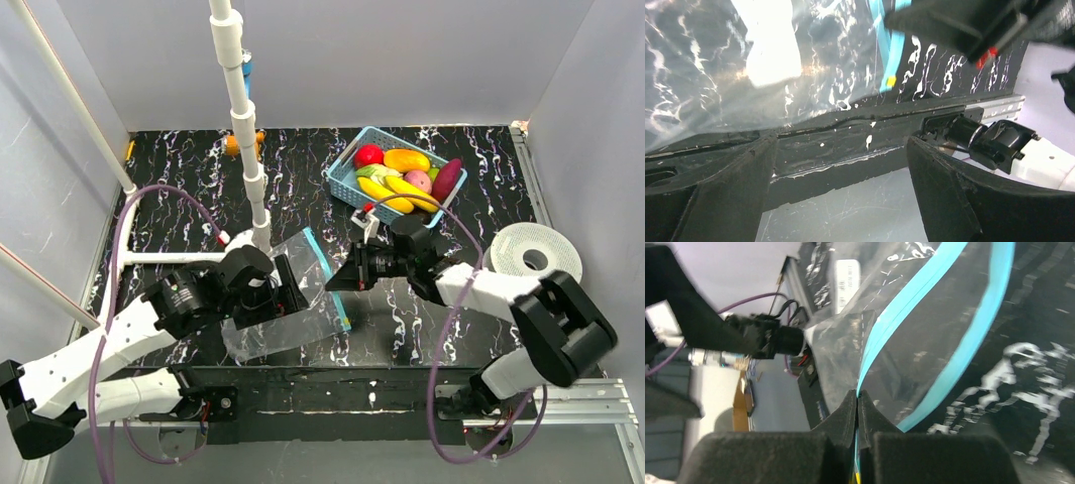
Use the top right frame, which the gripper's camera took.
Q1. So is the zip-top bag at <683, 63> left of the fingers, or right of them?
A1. left

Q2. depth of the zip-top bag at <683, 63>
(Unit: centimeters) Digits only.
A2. 23.7

